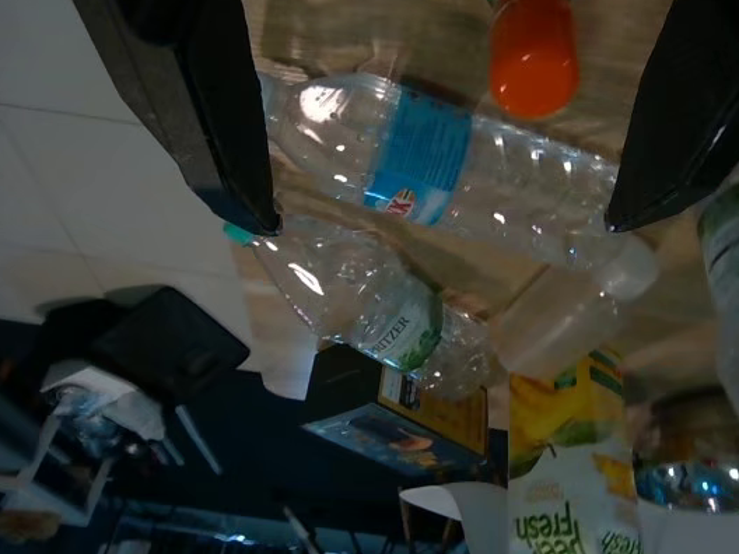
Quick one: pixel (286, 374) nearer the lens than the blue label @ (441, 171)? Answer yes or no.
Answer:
No.
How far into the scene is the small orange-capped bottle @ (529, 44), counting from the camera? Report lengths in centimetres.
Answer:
16.6 centimetres.
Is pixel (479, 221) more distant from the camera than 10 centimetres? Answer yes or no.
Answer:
Yes.
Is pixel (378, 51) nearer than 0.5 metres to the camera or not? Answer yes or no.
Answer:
Yes.
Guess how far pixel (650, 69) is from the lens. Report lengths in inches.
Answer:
3.5 inches.
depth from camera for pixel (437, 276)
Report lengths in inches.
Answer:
14.8 inches.
